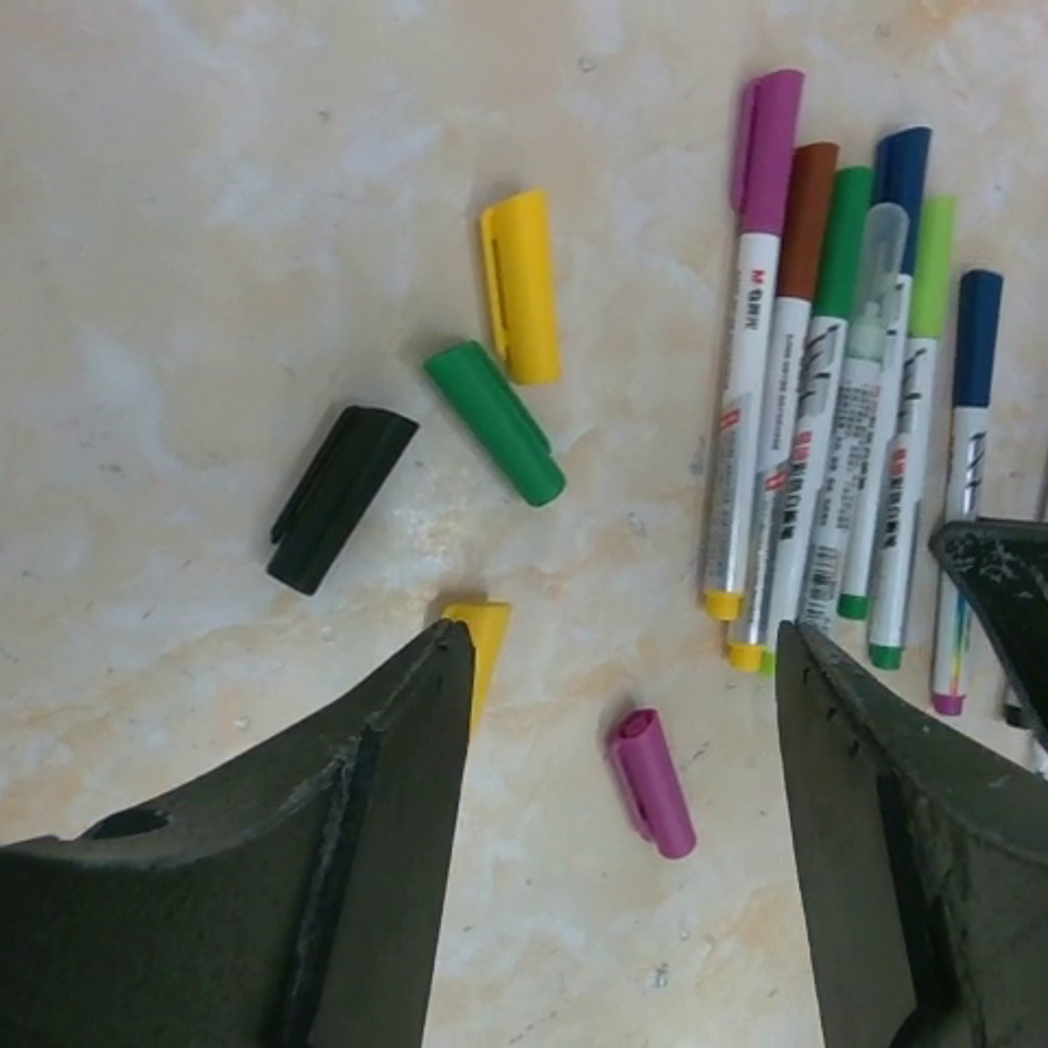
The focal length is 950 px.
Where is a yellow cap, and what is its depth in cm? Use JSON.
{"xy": [514, 223], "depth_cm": 20.3}
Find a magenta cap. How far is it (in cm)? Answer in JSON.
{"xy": [771, 97], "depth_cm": 23.7}
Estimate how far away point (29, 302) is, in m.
0.165
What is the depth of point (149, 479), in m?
0.179
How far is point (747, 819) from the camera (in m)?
0.274
